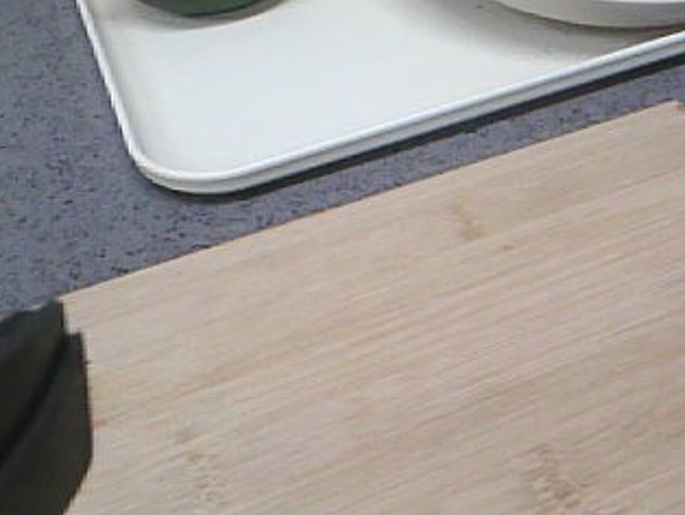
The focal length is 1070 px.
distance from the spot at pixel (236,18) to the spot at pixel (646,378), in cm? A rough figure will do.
26 centimeters.
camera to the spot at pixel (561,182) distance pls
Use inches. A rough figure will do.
13 inches.
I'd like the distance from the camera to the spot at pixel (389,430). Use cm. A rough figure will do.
28 centimeters.
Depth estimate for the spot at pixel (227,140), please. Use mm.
400 millimeters.
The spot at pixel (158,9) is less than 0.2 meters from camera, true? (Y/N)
N.
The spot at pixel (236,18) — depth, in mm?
467 millimeters.
